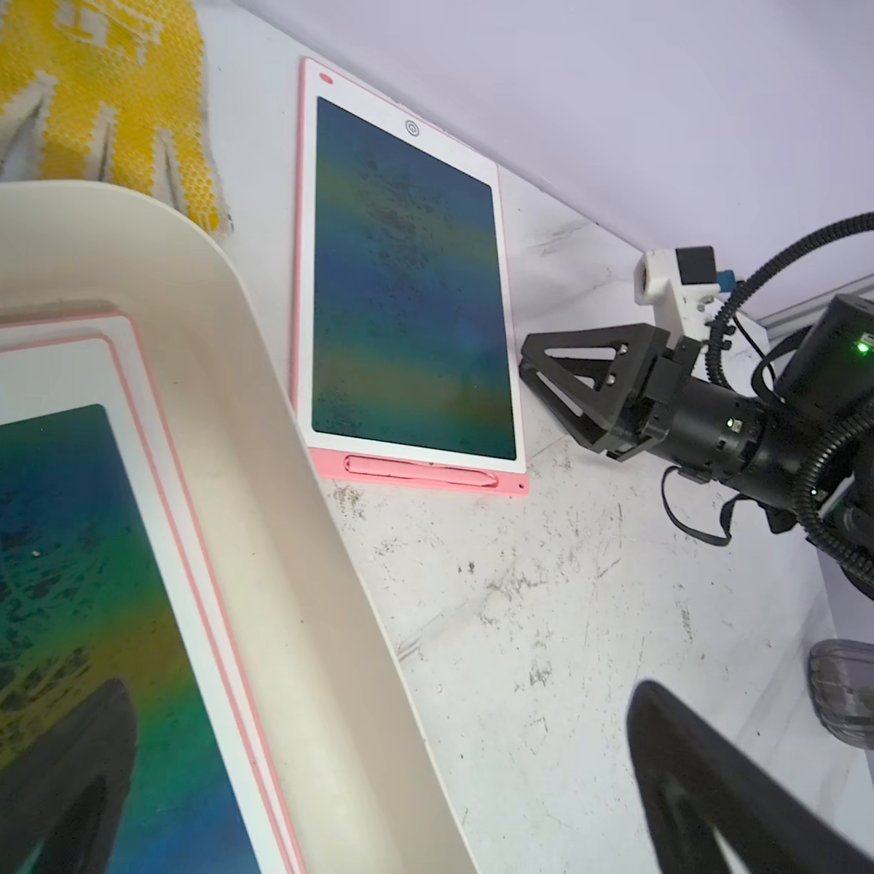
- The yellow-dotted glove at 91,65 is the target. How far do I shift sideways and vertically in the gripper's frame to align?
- It's 161mm to the left and 134mm up.
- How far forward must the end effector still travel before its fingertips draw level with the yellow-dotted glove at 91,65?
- Still 256mm.
